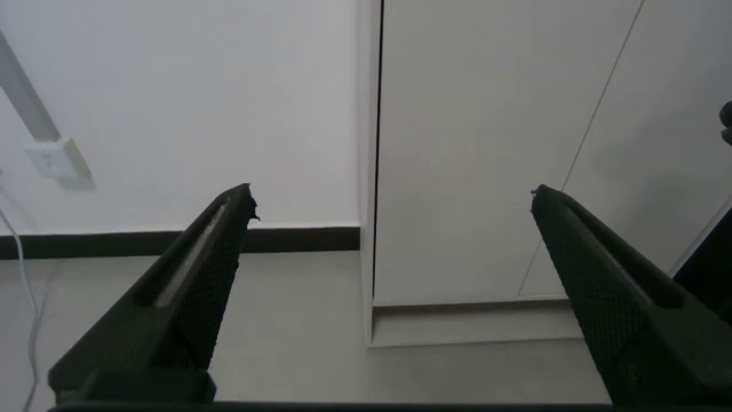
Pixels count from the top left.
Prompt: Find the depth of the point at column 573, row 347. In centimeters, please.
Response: I'd say 63.3 centimeters.

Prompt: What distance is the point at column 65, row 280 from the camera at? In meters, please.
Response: About 0.701 meters from the camera.

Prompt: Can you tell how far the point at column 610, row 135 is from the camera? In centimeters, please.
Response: Roughly 38.1 centimeters.

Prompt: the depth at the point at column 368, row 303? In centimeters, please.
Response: 52.9 centimeters.

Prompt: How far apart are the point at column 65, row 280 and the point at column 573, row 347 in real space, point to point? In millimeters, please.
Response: Just about 932 millimeters.

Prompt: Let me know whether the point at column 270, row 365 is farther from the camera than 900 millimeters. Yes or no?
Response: no

